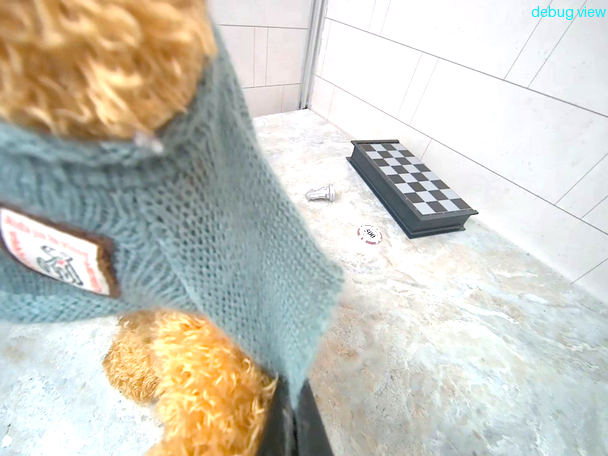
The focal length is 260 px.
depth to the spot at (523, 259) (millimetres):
460
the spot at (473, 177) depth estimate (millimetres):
538
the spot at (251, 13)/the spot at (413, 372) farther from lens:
spot at (251, 13)
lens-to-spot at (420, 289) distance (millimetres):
374
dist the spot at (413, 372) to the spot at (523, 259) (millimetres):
320
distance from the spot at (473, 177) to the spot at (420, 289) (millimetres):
292
